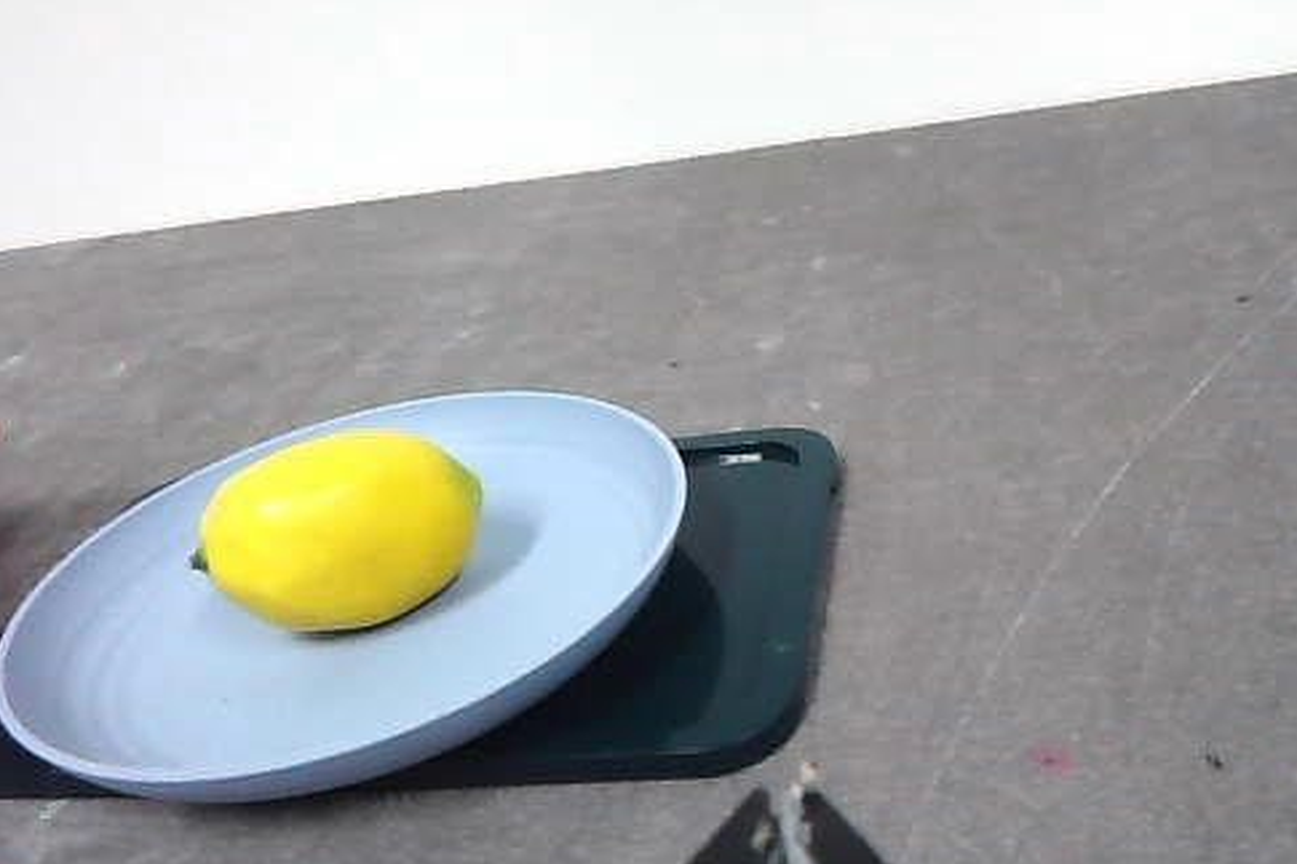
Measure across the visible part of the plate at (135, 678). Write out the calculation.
Real size ≈ 18.8 cm
Opposite edges: (4, 724), (682, 477)
Size in pixels = √((682 - 4)² + (724 - 477)²) = 722 px
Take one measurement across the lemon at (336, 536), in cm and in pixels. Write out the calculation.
Real size ≈ 5.6 cm
Opposite edges: (336, 434), (336, 629)
Size in pixels = 629 - 434 = 195 px
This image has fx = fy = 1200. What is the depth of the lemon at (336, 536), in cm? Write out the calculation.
Distance from the camera = focal length · real size / size in pixels = 1200 · 5.6 / 195 = 34.5 cm
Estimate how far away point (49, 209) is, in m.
0.775
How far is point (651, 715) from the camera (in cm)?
31.4
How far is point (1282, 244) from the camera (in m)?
0.492
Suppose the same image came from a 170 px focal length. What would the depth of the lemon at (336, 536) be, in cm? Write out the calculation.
Distance from the camera = focal length · real size / size in pixels = 170 · 5.6 / 195 = 4.9 cm
